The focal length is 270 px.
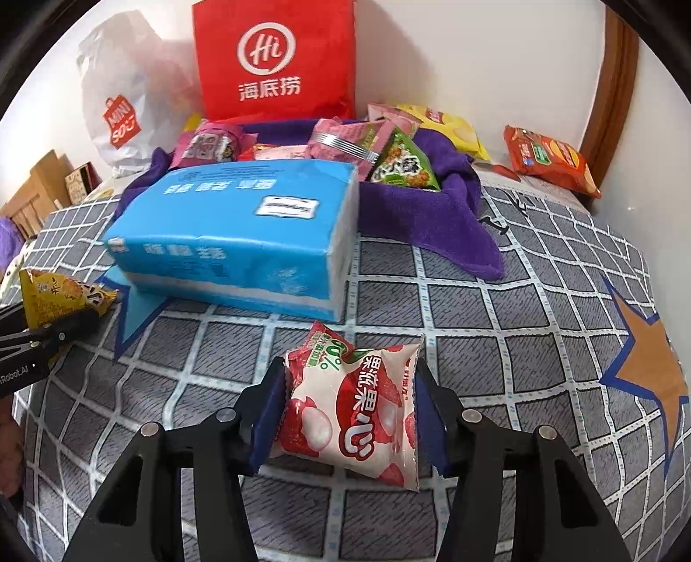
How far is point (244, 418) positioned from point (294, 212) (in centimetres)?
8.5

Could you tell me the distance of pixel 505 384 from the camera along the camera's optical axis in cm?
11.5

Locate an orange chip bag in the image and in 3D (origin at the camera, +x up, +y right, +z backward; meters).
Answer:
(549, 159), at (0.201, 0.325, -0.308)

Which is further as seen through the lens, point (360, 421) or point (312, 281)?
point (312, 281)

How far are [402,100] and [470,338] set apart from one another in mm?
419

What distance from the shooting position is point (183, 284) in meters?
0.138

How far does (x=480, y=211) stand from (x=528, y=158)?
223mm

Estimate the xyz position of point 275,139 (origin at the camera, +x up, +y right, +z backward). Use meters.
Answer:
(0.202, -0.100, -0.338)

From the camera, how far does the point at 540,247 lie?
0.191 m

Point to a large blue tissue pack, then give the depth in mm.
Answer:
(239, 233), 109 mm

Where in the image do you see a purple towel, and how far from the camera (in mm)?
[431,216], 175 mm

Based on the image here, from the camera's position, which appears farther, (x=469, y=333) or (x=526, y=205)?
(x=526, y=205)

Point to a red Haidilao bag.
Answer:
(274, 63)

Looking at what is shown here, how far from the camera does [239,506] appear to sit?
0.140ft

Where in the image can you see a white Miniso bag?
(121, 102)

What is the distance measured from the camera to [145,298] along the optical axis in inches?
6.12

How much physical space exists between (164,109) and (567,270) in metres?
0.557

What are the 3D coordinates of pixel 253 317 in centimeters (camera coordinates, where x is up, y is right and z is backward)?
(-2.0, -5.2, -14.4)

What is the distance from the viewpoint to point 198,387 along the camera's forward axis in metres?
0.115

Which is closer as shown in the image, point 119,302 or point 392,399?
point 392,399

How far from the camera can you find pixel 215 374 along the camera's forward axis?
121 millimetres

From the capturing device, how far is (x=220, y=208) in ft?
0.394
